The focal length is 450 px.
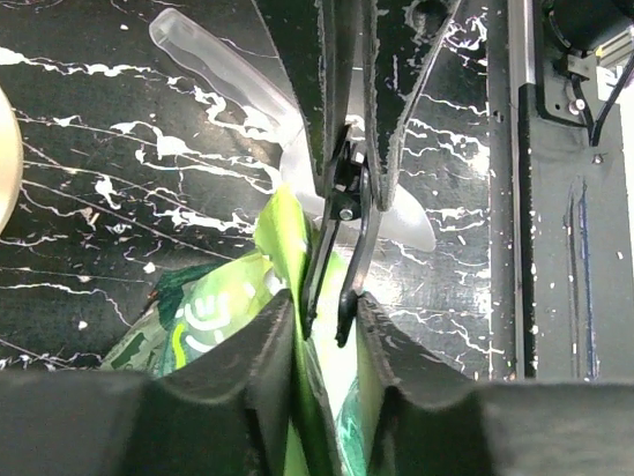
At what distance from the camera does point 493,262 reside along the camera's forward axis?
37.7 centimetres

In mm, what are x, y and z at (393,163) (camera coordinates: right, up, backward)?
(23, 23, -136)

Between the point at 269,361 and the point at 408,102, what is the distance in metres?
0.072

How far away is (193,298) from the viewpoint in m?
0.174

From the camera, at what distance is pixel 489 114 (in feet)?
1.274

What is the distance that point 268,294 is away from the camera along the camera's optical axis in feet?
0.525

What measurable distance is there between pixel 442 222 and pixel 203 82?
0.674 feet

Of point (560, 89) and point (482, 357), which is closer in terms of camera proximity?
point (482, 357)

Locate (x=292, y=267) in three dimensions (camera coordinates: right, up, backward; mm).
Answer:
(-7, -9, -138)

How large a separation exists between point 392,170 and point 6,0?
28.2 centimetres

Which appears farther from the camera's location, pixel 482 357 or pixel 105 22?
pixel 482 357

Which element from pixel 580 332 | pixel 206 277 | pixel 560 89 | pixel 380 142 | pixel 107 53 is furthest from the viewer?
pixel 560 89

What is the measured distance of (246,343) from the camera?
9.7cm

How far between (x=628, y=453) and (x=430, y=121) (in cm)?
36.2

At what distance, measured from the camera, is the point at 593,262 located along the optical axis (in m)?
0.396

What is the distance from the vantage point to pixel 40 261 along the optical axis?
0.261 meters

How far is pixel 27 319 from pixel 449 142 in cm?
32.1

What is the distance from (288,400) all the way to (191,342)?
5.5 cm

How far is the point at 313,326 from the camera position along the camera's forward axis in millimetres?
134

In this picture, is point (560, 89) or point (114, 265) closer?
point (114, 265)

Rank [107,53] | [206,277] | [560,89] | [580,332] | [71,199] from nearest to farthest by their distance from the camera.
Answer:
1. [206,277]
2. [71,199]
3. [107,53]
4. [580,332]
5. [560,89]

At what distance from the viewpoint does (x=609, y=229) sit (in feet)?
1.341

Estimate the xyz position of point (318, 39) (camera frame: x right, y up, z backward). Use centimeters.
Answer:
(0.0, 4.6, -10.4)
